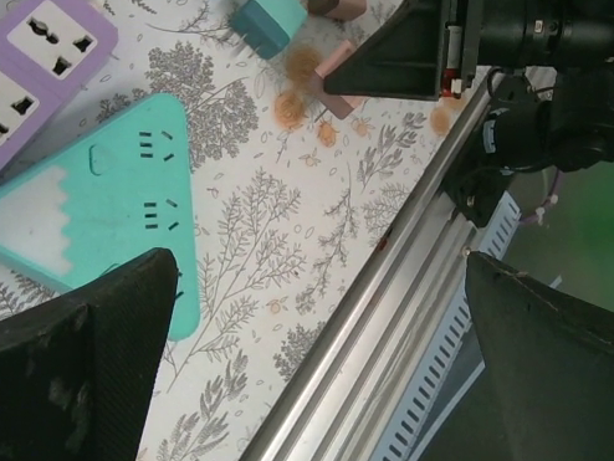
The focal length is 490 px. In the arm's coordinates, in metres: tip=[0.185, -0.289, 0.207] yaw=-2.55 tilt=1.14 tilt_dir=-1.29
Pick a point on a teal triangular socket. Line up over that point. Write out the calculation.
Teal triangular socket: pixel (96, 210)
Where the gripper would land: (149, 271)
Error right in the image ≈ -0.041 m
Error up in the image ≈ 0.031 m
Image right, in the arm's axes = (cos(yaw), sin(yaw)) = (cos(-2.55), sin(-2.55)) = (-0.830, -0.558)
Image up, in the arm's axes = (-sin(yaw), cos(yaw)) = (0.558, -0.830)
Move = error right × image right + error up × image up = -0.041 × (-0.830, -0.558) + 0.031 × (0.558, -0.830) = (0.051, -0.003) m
New position = tip + move = (0.185, -0.289) + (0.051, -0.003) = (0.236, -0.292) m
Length of the move = √(0.051² + (-0.003)²) = 0.051 m
Lined up before the move (within 0.02 m)? 0.051 ≥ 0.02, so no
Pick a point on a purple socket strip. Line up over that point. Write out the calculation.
Purple socket strip: pixel (9, 86)
Where the gripper would land: (149, 271)
Error right in the image ≈ -0.088 m
Error up in the image ≈ 0.094 m
Image right, in the arm's axes = (cos(yaw), sin(yaw)) = (cos(-2.55), sin(-2.55)) = (-0.830, -0.558)
Image up, in the arm's axes = (-sin(yaw), cos(yaw)) = (0.558, -0.830)
Move = error right × image right + error up × image up = -0.088 × (-0.830, -0.558) + 0.094 × (0.558, -0.830) = (0.125, -0.029) m
New position = tip + move = (0.185, -0.289) + (0.125, -0.029) = (0.310, -0.318) m
Length of the move = √(0.125² + (-0.029)²) = 0.128 m
Lined up before the move (within 0.02 m)? 0.128 ≥ 0.02, so no
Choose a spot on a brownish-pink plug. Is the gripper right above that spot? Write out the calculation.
Brownish-pink plug: pixel (328, 77)
Where the gripper would land: (149, 271)
Error right in the image ≈ 0.102 m
Error up in the image ≈ 0.137 m
Image right, in the arm's axes = (cos(yaw), sin(yaw)) = (cos(-2.55), sin(-2.55)) = (-0.830, -0.558)
Image up, in the arm's axes = (-sin(yaw), cos(yaw)) = (0.558, -0.830)
Move = error right × image right + error up × image up = 0.102 × (-0.830, -0.558) + 0.137 × (0.558, -0.830) = (-0.008, -0.171) m
New position = tip + move = (0.185, -0.289) + (-0.008, -0.171) = (0.177, -0.460) m
Length of the move = √((-0.008)² + (-0.171)²) = 0.171 m
Lined up (within 0.02 m)? 0.171 ≥ 0.02, so no
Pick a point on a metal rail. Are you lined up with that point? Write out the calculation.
Metal rail: pixel (419, 260)
Where the gripper would land: (149, 271)
Error right in the image ≈ 0.246 m
Error up in the image ≈ 0.015 m
Image right, in the arm's axes = (cos(yaw), sin(yaw)) = (cos(-2.55), sin(-2.55)) = (-0.830, -0.558)
Image up, in the arm's axes = (-sin(yaw), cos(yaw)) = (0.558, -0.830)
Move = error right × image right + error up × image up = 0.246 × (-0.830, -0.558) + 0.015 × (0.558, -0.830) = (-0.196, -0.150) m
New position = tip + move = (0.185, -0.289) + (-0.196, -0.150) = (-0.011, -0.439) m
Length of the move = √((-0.196)² + (-0.150)²) = 0.247 m
Lined up (within 0.02 m)? 0.247 ≥ 0.02, so no
